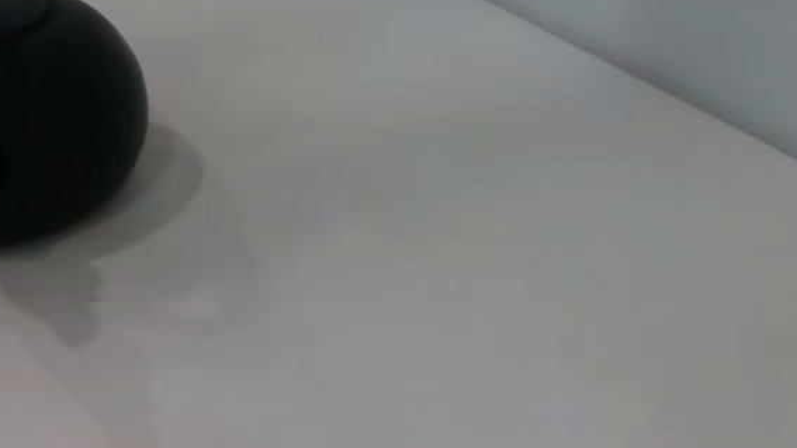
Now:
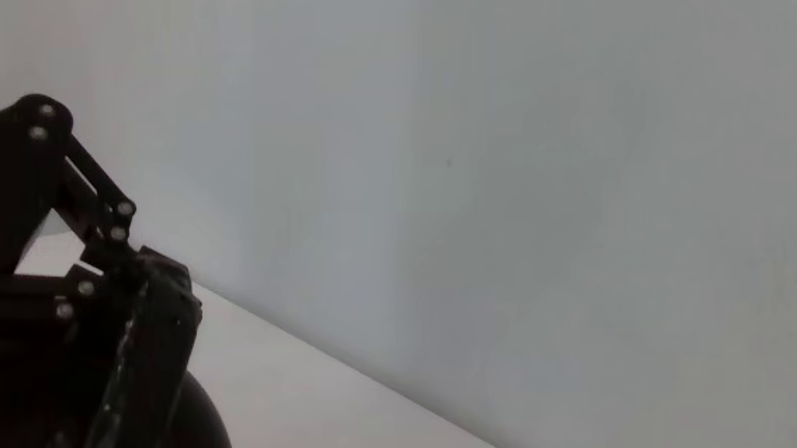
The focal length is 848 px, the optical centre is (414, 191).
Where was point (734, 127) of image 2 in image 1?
out of view
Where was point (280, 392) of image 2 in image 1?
[493, 63]
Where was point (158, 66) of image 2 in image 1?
out of view
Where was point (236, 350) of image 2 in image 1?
[442, 19]
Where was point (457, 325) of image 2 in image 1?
out of view
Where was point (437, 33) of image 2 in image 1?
out of view
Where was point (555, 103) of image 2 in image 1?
out of view
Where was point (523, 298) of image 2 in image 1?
out of view
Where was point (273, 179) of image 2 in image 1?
out of view
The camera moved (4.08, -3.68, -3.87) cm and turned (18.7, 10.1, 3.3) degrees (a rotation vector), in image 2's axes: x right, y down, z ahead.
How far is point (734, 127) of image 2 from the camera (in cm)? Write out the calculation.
In image 1: out of view, so can't triangulate
Estimated depth ≈ 33.7 cm
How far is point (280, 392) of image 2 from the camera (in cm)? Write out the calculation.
In image 1: (493, 63)
Lens distortion: small
With the camera's turn undone = (493, 63) rotated by (-18.7, -10.1, -3.3) degrees = (342, 343)
Parallax in x = 342 − 280 = 62 px
Pixels from centre = 342 − 414 = -72 px
Depth = (focal length × move right − pixels from centre × move ahead) / parallax = (848 × 4.08 − (-72) × (-3.87)) / 62 = (3459.84 − 278.64) / 62 = 3181.2 / 62 = 51.3 cm
